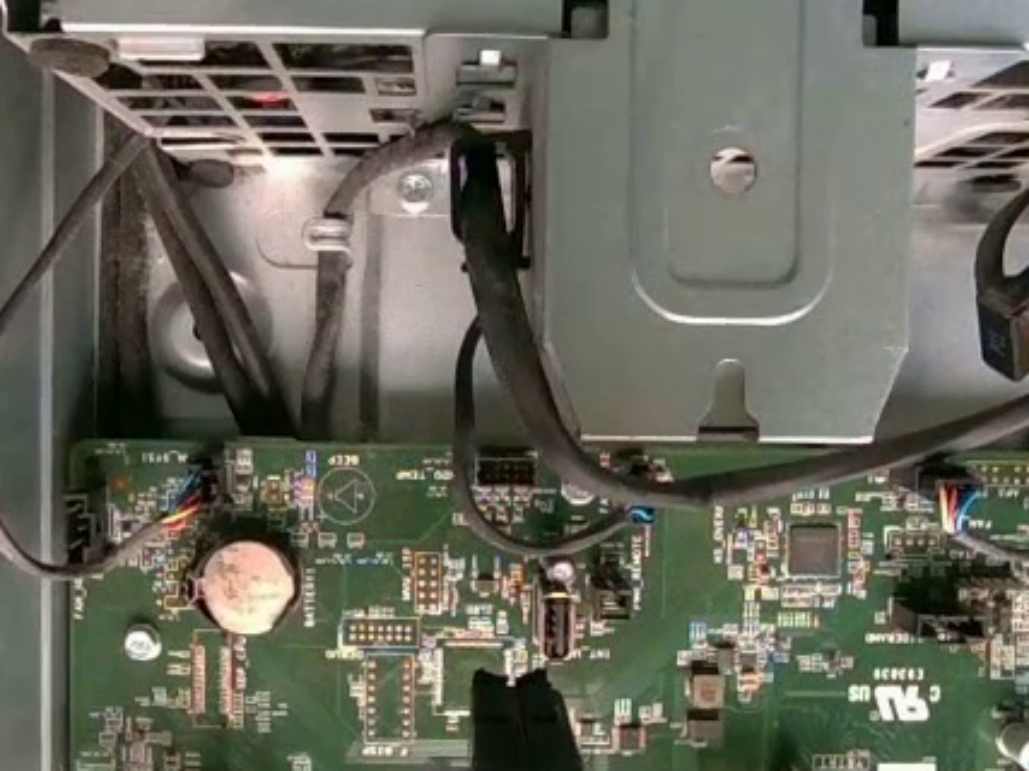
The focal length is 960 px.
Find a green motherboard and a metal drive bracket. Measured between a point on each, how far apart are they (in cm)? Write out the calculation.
Green motherboard: at (806, 646), depth ≈ 21.2 cm
Metal drive bracket: at (726, 148), depth ≈ 12.6 cm
Offset across the image ≈ 10.0 cm
Depth offset = 21.2 - 12.6 = 8.6 cm
Total distance = √(offset across the image² + depth offset²) = √(10.0² + 8.6²) = 13.2 cm
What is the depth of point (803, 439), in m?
0.128
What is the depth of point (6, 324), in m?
0.175
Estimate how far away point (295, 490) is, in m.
0.210
